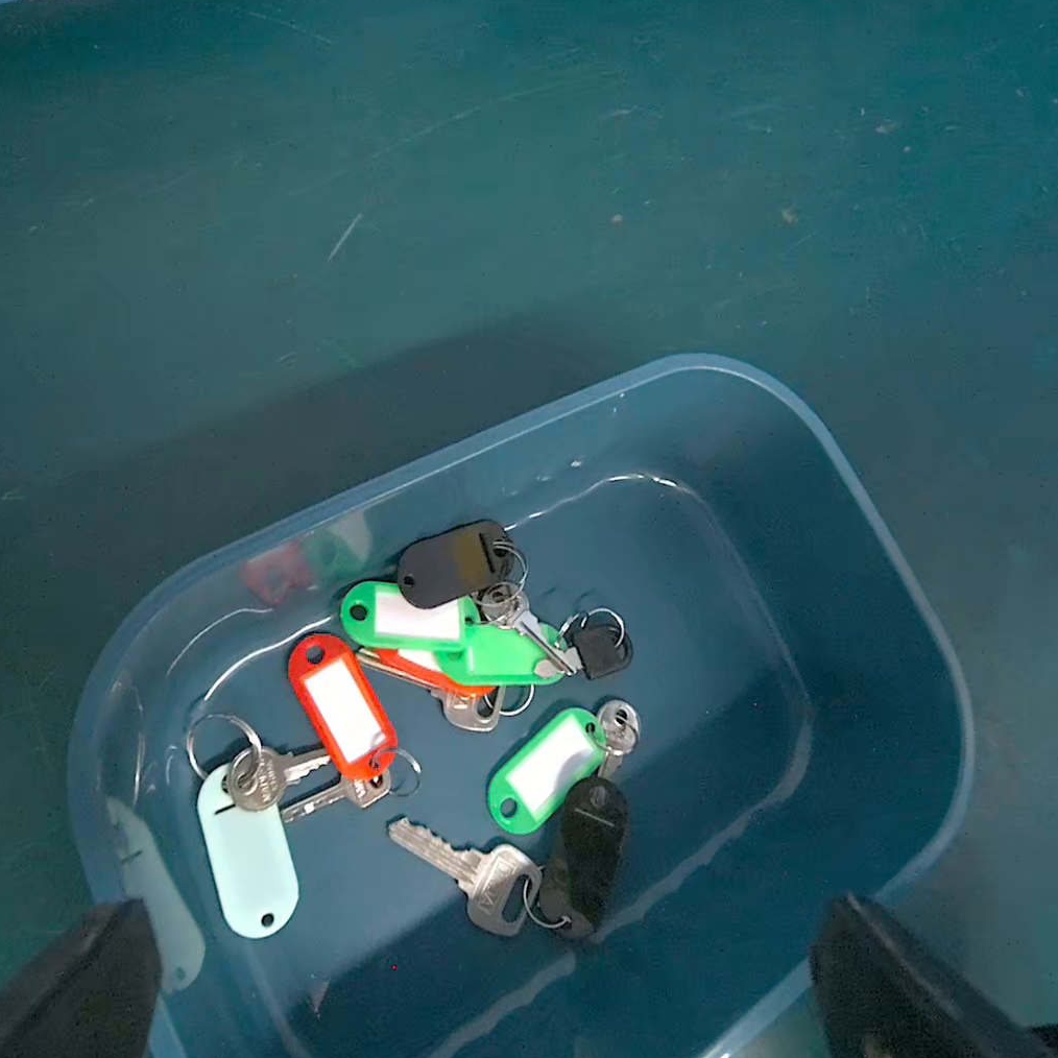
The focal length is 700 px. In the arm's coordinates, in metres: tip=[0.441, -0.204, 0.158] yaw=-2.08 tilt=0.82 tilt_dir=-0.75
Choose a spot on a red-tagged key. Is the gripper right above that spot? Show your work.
Red-tagged key: at (347, 716)
Going straight down, the gripper lands at: (381, 806)
Offset right in the image: about -0.012 m
Offset up in the image: about 0.025 m
Image right, in the arm's axes = (cos(yaw), sin(yaw)) = (cos(-2.08), sin(-2.08)) = (-0.487, -0.873)
Image up, in the arm's axes = (-sin(yaw), cos(yaw)) = (0.873, -0.487)
Move = offset right * image right + offset up * image up = -0.012 * (-0.487, -0.873) + 0.025 * (0.873, -0.487) = (0.028, -0.002) m
Target = tip + move = (0.441, -0.204) + (0.028, -0.002) = (0.469, -0.206) m
Distance to move = sqrt(0.028^2 + (-0.002)^2) = 0.028 m
Lined up (within 0.02 m)? 0.028 >= 0.02, so no
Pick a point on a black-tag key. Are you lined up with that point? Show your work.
Black-tag key: at (577, 882)
Going straight down, the gripper lands at: (381, 806)
Offset right in the image: about 0.064 m
Offset up in the image: about -0.023 m
Image right, in the arm's axes = (cos(yaw), sin(yaw)) = (cos(-2.08), sin(-2.08)) = (-0.487, -0.873)
Image up, in the arm's axes = (-sin(yaw), cos(yaw)) = (0.873, -0.487)
Move = offset right * image right + offset up * image up = 0.064 * (-0.487, -0.873) + (-0.023) * (0.873, -0.487) = (-0.051, -0.045) m
Target = tip + move = (0.441, -0.204) + (-0.051, -0.045) = (0.390, -0.249) m
Distance to move = sqrt((-0.051)^2 + (-0.045)^2) = 0.068 m
Lined up (within 0.02 m)? 0.068 >= 0.02, so no
